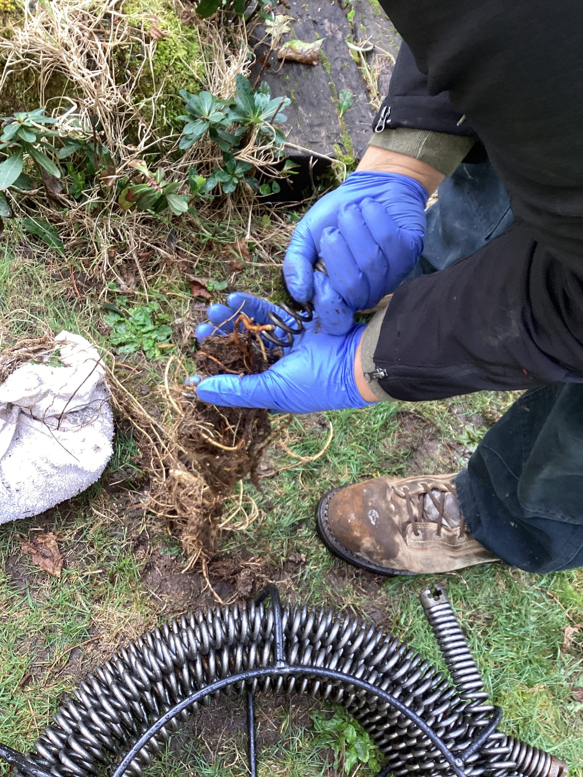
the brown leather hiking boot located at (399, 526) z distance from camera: 79.1 centimetres
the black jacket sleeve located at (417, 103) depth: 56.7 centimetres
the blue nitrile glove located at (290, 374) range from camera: 64.7 centimetres
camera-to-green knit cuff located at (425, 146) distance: 61.0 centimetres
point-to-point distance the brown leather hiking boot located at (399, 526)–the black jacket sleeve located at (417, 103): 51.4 centimetres
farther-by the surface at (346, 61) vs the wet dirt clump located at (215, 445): 25.2 centimetres
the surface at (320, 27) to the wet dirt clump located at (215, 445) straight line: 70.4 centimetres
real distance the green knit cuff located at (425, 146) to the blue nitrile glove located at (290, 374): 27.8 centimetres
